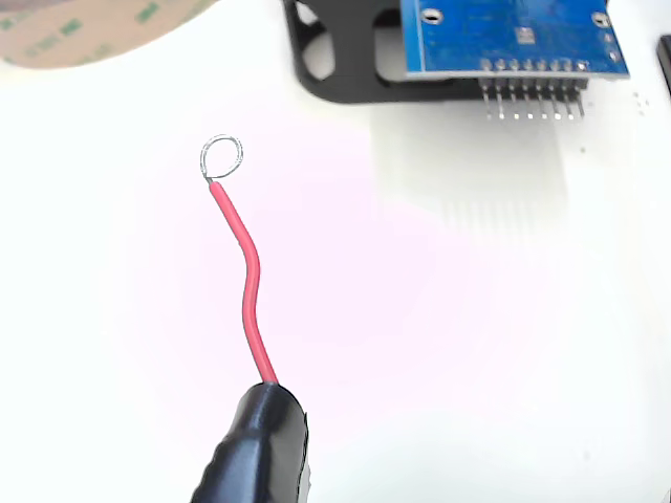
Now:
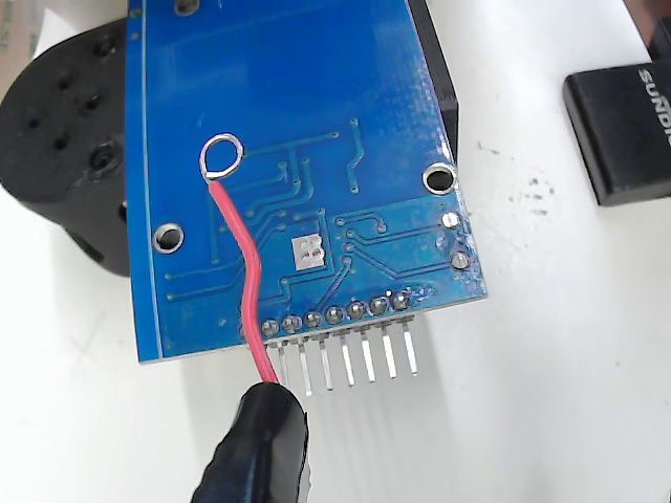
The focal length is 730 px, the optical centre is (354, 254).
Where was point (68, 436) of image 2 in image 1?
[258, 201]
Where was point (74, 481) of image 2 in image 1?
[256, 235]
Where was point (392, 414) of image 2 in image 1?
[532, 211]
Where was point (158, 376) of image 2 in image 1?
[352, 165]
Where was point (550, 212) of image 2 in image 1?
[645, 112]
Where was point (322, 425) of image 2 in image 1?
[480, 211]
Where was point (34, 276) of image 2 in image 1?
[247, 91]
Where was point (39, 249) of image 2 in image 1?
[255, 74]
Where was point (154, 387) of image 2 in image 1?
[347, 171]
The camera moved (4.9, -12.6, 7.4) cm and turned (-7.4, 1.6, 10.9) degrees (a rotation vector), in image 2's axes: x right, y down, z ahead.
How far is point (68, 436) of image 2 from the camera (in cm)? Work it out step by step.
Same point in image 1: (258, 201)
Lens distortion: too large to triangulate
Estimated depth ≈ 24.7 cm
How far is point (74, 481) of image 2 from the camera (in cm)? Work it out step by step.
Same point in image 1: (256, 235)
Lens distortion: too large to triangulate
Estimated depth ≈ 24.1 cm
